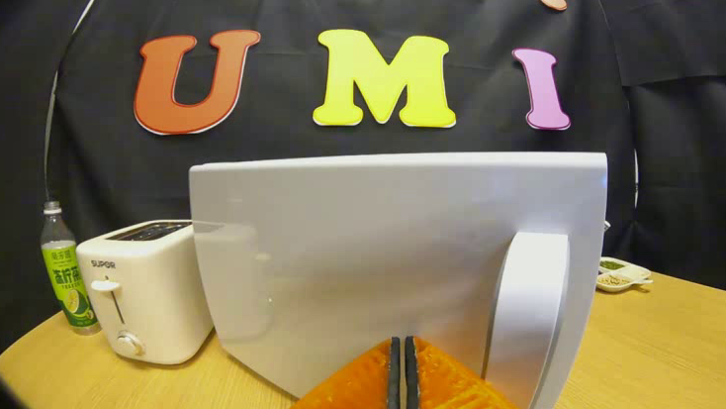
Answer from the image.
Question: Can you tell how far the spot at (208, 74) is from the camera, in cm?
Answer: 62.4 cm.

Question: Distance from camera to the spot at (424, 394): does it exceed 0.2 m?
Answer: No.

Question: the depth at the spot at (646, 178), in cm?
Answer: 79.7 cm.

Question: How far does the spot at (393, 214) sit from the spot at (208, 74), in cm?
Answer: 70.3 cm.

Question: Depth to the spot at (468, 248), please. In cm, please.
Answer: 13.5 cm.

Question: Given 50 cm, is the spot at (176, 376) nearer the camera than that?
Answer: Yes.

